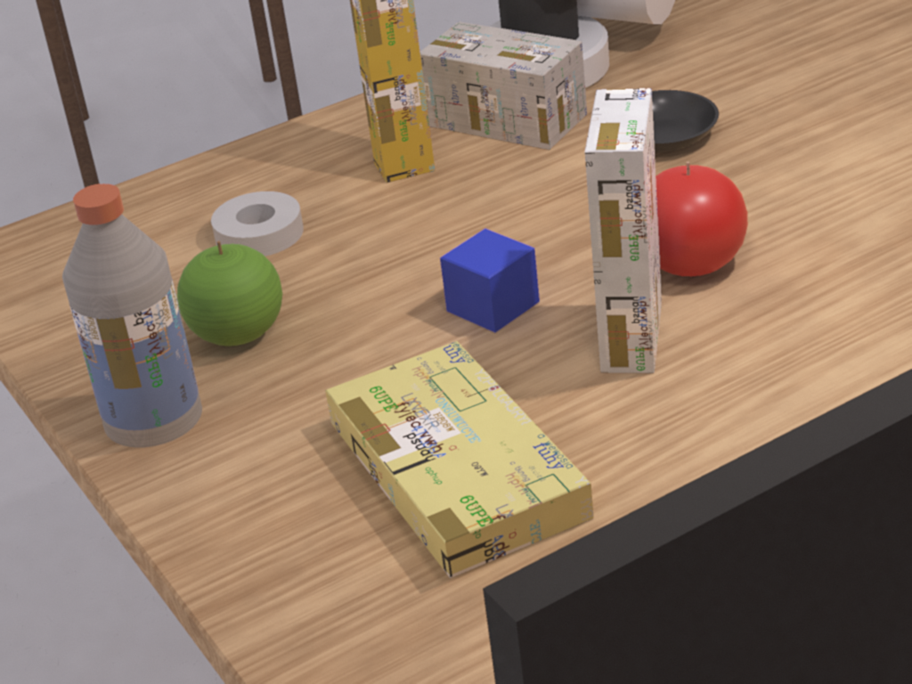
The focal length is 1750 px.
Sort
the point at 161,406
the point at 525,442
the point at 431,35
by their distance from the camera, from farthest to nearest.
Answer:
the point at 431,35, the point at 161,406, the point at 525,442

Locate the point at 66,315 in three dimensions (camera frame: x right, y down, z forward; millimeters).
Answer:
(-300, -20, 1343)

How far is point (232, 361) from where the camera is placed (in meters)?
1.268

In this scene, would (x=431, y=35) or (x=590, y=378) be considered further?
(x=431, y=35)

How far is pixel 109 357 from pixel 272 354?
0.495 feet

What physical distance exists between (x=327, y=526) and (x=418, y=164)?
17.56 inches

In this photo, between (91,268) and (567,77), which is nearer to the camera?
(91,268)

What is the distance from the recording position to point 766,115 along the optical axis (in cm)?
148.7

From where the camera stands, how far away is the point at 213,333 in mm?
1253

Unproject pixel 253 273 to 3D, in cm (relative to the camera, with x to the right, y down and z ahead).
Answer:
(-14.5, -4.9, 124.8)

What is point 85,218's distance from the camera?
1.114 meters

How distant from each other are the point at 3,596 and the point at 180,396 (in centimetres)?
123.2

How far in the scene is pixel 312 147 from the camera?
1527 mm

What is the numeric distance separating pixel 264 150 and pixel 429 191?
0.580ft

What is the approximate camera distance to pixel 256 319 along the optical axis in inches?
49.27

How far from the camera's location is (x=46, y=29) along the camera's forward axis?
293.8 centimetres

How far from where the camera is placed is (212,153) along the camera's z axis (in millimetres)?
1537

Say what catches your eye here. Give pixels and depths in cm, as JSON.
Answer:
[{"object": "bottle", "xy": [129, 325], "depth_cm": 113.8}]
